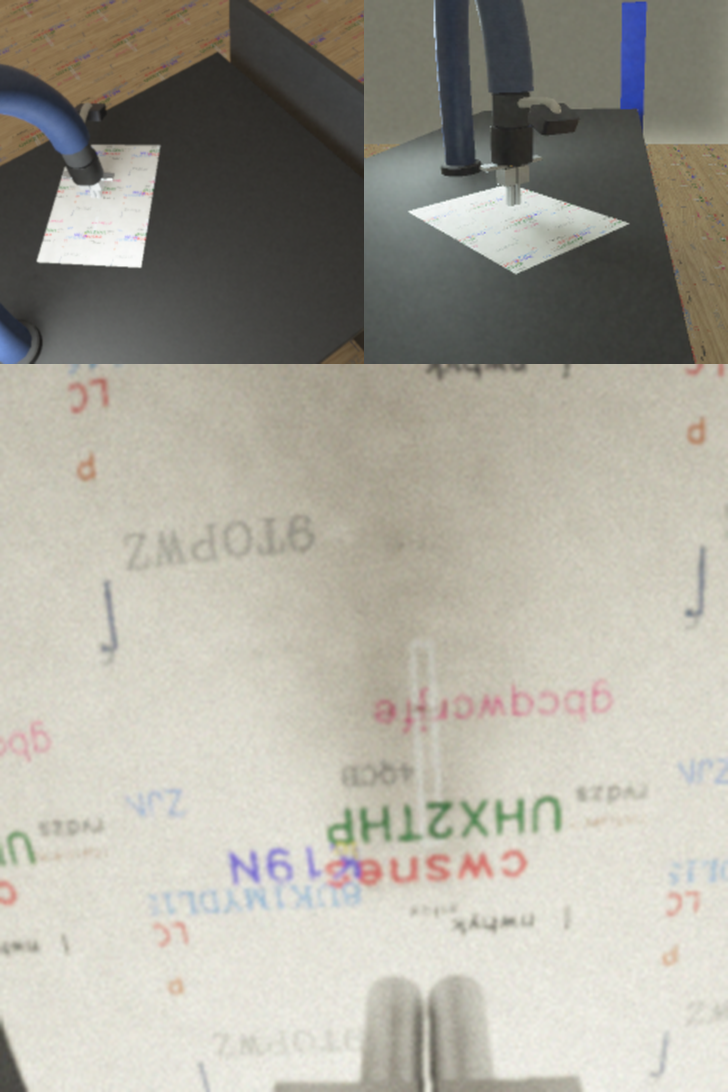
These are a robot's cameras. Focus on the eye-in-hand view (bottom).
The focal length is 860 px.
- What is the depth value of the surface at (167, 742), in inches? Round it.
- 6 in
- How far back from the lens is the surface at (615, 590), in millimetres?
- 147 mm
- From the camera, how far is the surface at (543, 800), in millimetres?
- 159 mm
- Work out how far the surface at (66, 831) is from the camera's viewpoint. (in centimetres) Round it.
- 17 cm
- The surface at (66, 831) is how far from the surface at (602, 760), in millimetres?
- 105 mm
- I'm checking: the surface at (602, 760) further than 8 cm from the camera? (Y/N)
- Y
